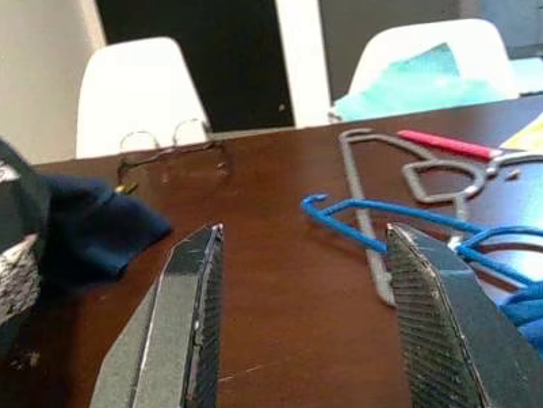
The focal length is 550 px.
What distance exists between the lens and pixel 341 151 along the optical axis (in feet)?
1.949

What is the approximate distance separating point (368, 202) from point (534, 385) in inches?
15.00

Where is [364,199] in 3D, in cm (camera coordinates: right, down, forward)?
(7.6, -0.4, 45.4)

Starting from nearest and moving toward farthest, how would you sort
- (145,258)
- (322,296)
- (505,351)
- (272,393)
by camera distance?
(505,351) → (272,393) → (322,296) → (145,258)

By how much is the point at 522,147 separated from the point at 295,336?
0.317 metres

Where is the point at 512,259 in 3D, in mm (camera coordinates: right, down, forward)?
(158, 36, 369)

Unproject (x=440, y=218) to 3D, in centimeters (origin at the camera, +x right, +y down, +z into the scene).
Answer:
(12.6, 1.0, 41.6)

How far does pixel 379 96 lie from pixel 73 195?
1.862 feet

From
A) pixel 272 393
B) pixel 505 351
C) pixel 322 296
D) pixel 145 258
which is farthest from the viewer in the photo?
pixel 145 258

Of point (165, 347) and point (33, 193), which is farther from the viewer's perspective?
point (33, 193)

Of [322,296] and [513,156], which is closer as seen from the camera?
[322,296]

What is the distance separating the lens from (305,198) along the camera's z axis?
500 millimetres

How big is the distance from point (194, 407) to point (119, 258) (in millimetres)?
398

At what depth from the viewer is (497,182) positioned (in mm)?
473

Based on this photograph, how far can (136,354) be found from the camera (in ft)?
0.251

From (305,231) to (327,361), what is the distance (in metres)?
0.157

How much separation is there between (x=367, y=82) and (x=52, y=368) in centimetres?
76.6

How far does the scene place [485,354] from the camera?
0.250 feet

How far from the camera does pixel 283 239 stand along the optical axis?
1.460 feet

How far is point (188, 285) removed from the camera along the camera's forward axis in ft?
0.288

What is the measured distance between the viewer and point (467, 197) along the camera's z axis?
0.456 metres

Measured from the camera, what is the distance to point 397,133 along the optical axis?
62.1 cm

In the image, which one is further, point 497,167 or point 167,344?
point 497,167
